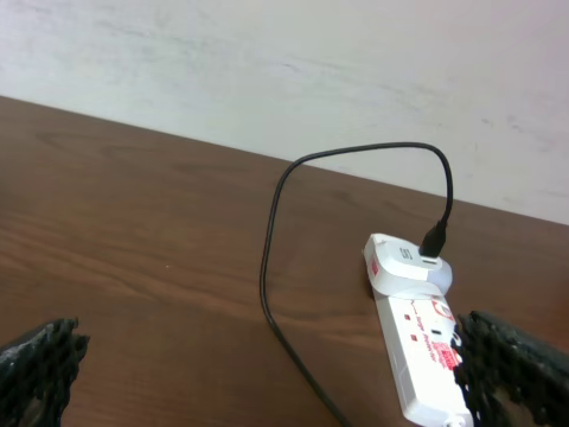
What's the 3D distance the spot at (x=549, y=308) to the spot at (x=120, y=72), in cm? A rough figure will do. Digits only.
64
Can you tell how far the spot at (x=167, y=380) is from the camera, in cm? A rough figure will do. Digits only.
26
Find the distance between the spot at (x=120, y=72) and the camera. Measure in cm. A rough figure will do. Digits only.
56
